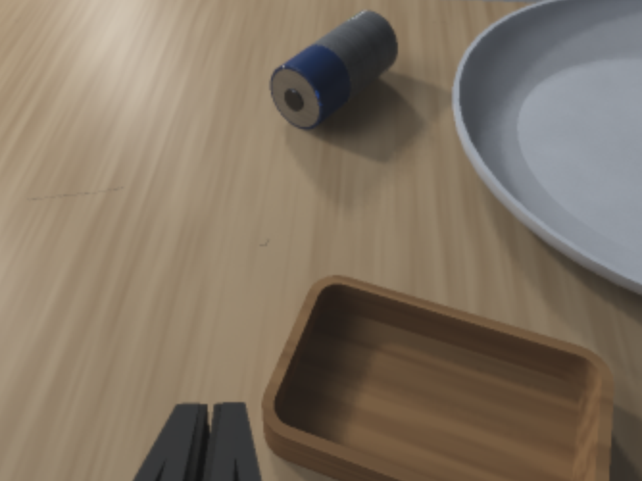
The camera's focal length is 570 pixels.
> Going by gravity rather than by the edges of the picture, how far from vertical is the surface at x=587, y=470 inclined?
1°
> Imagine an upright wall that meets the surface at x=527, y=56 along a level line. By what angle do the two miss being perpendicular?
18°
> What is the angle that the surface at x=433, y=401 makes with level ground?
0°
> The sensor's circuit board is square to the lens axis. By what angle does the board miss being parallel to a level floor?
40°
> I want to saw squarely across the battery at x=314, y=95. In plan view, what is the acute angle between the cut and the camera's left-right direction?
35°
